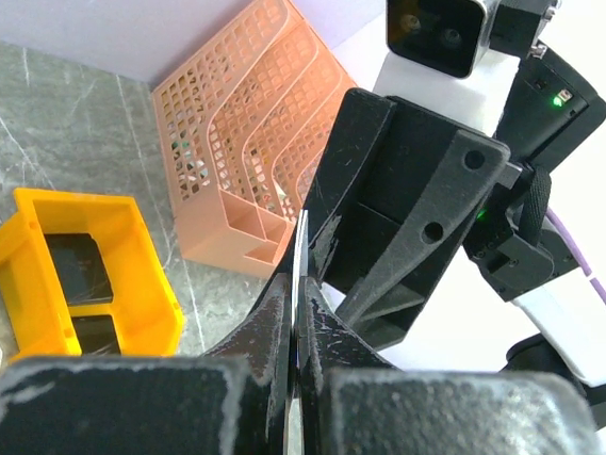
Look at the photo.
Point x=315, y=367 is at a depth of 7.1 cm.
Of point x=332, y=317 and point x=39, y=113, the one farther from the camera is point x=39, y=113.
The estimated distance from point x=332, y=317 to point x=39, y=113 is 51.7 cm.
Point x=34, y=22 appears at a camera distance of 49.6 cm.
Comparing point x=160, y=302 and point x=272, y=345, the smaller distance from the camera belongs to point x=272, y=345.
